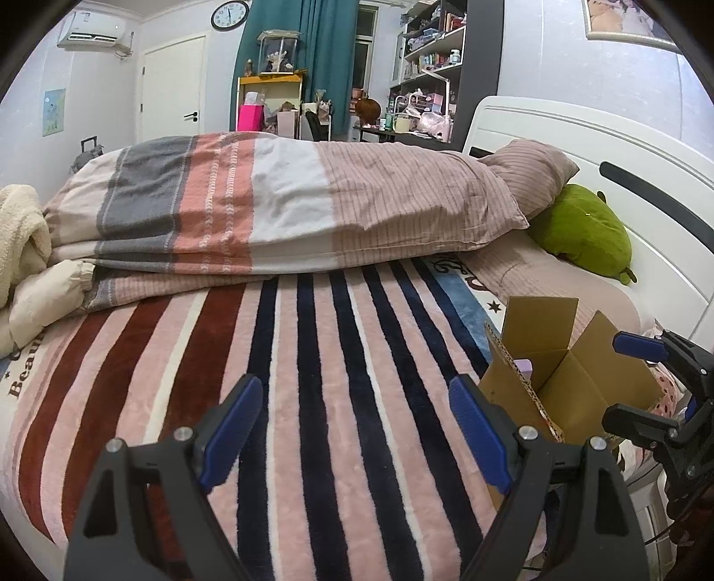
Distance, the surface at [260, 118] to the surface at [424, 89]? roughly 146.8 centimeters
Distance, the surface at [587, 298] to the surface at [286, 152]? roughly 74.4 centimeters
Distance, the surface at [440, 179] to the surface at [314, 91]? roughly 242.8 centimeters
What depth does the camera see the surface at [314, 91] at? I'd say 208.2 centimeters.
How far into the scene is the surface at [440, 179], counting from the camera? 54.6 centimeters.
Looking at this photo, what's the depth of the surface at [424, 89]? I'd estimate 164.4 centimeters.
